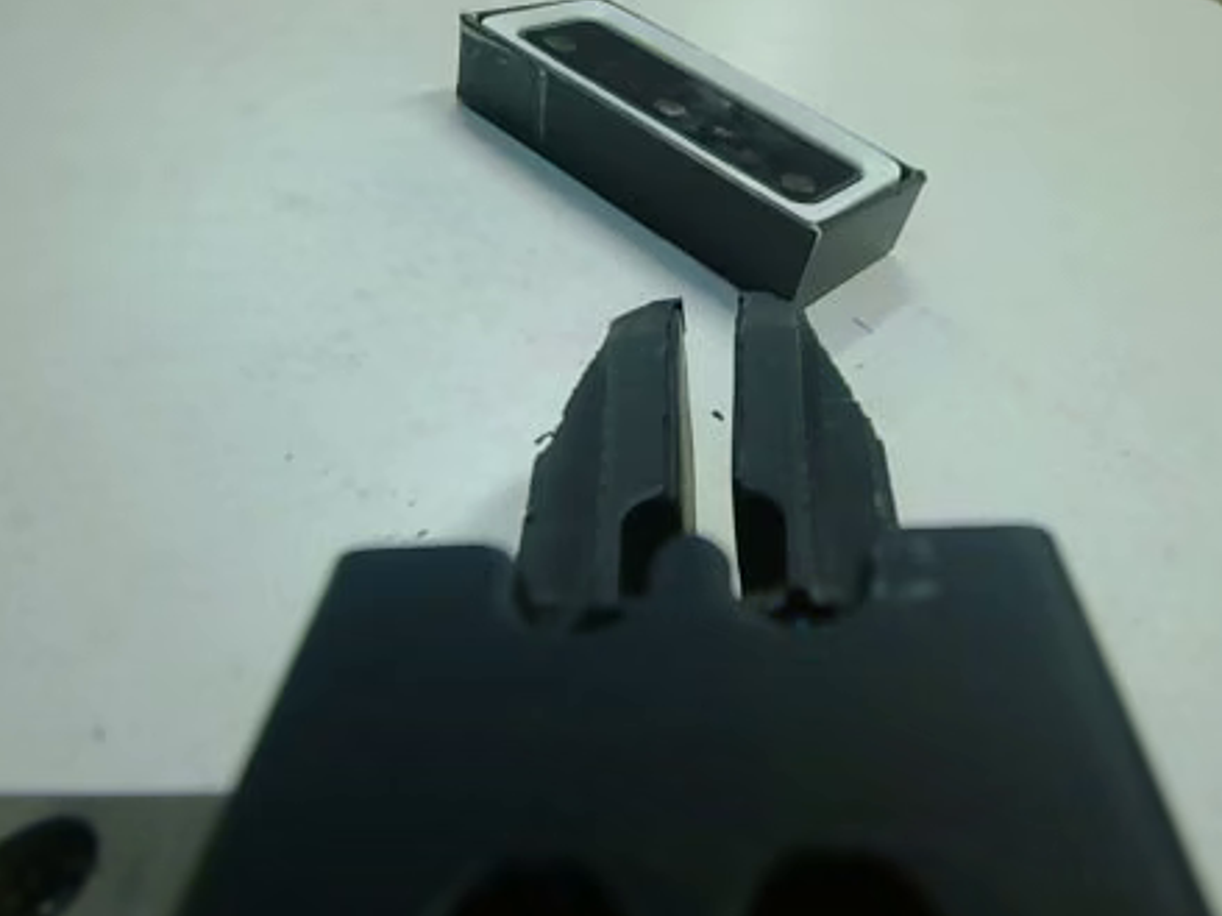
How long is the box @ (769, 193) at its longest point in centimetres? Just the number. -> 11.1
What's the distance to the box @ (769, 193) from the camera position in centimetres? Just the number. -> 16.5
